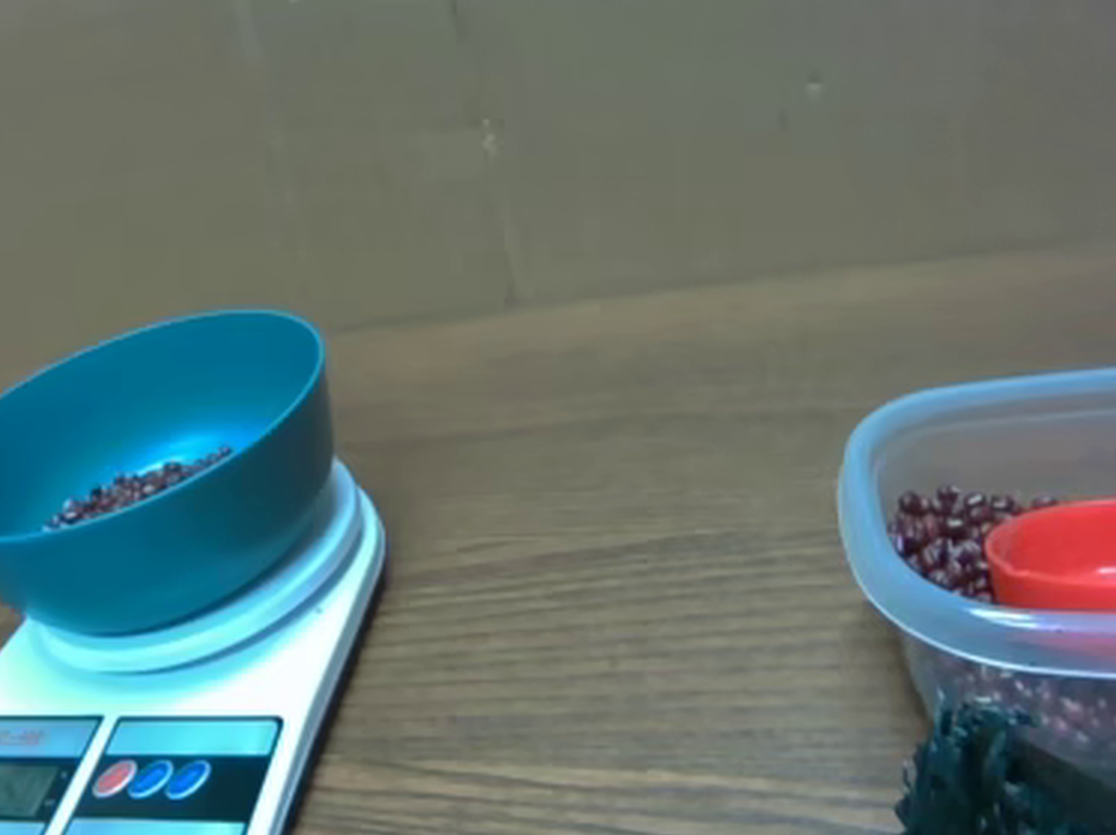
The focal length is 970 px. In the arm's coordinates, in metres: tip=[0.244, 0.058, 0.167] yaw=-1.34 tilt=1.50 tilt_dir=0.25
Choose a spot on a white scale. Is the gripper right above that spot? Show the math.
White scale: pixel (147, 732)
Going straight down, the gripper lands: below the picture
Error right in the picture ≈ -0.147 m
Error up in the picture ≈ 0.175 m
Picture right, in the arm's axes = (cos(yaw), sin(yaw)) = (cos(-1.34), sin(-1.34)) = (0.229, -0.973)
Picture up, in the arm's axes = (-sin(yaw), cos(yaw)) = (0.973, 0.229)
Move = error right · picture right + error up · picture up = -0.147 · (0.229, -0.973) + 0.175 · (0.973, 0.229) = (0.137, 0.183) m
Goal = tip + move = (0.244, 0.058) + (0.137, 0.183) = (0.381, 0.241) m
Length of the move = √(0.137² + 0.183²) = 0.229 m
Lined up (within 0.02 m)? 0.229 ≥ 0.02, so no
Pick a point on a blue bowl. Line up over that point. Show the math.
Blue bowl: pixel (201, 386)
Going straight down, the gripper lands: below the picture
Error right in the picture ≈ -0.149 m
Error up in the picture ≈ 0.343 m
Picture right, in the arm's axes = (cos(yaw), sin(yaw)) = (cos(-1.34), sin(-1.34)) = (0.229, -0.973)
Picture up, in the arm's axes = (-sin(yaw), cos(yaw)) = (0.973, 0.229)
Move = error right · picture right + error up · picture up = -0.149 · (0.229, -0.973) + 0.343 · (0.973, 0.229) = (0.300, 0.224) m
Goal = tip + move = (0.244, 0.058) + (0.300, 0.224) = (0.544, 0.282) m
Length of the move = √(0.300² + 0.224²) = 0.374 m
Already lined up (within 0.02 m)? 0.374 ≥ 0.02, so no
